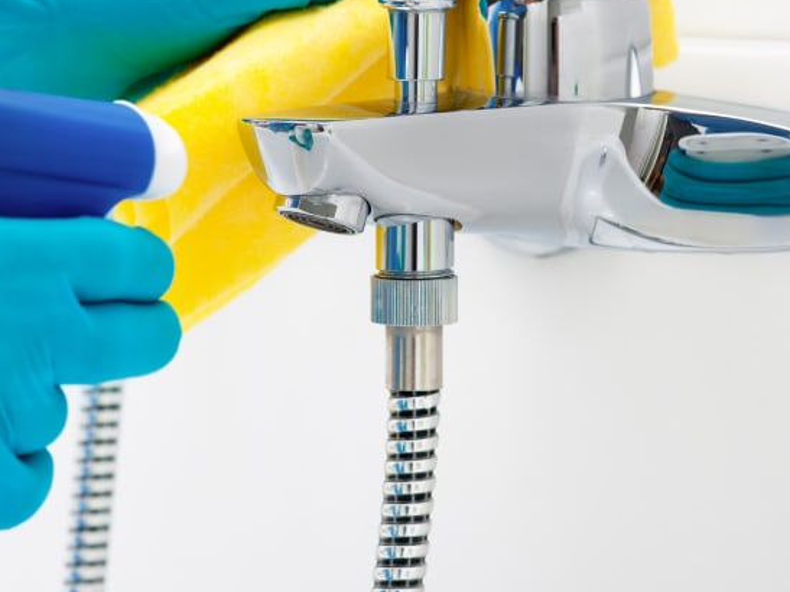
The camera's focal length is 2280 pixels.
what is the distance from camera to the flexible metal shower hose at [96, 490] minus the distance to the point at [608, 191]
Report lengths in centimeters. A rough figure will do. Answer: 17 centimeters
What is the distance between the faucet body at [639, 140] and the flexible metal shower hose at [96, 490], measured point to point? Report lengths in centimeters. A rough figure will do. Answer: 27 centimeters
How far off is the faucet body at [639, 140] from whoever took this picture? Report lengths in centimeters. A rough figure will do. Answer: 63 centimeters
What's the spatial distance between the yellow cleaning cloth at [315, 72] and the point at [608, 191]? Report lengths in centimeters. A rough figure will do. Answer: 10 centimeters
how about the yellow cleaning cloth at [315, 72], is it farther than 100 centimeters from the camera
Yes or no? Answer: No
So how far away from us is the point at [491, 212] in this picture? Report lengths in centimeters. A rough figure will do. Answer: 64 centimeters
